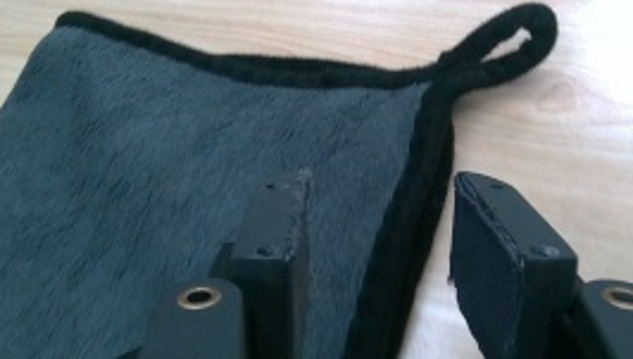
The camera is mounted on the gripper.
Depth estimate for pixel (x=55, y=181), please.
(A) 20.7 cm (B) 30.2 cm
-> A
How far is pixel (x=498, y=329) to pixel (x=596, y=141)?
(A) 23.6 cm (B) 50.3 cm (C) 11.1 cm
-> C
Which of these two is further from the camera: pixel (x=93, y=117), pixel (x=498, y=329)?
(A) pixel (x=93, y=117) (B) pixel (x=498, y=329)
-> A
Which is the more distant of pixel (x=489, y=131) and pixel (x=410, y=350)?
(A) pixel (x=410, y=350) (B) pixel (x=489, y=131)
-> B
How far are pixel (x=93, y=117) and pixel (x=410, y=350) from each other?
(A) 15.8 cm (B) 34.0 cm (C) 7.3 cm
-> A
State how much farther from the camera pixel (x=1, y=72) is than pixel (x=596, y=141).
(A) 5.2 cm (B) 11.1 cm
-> B
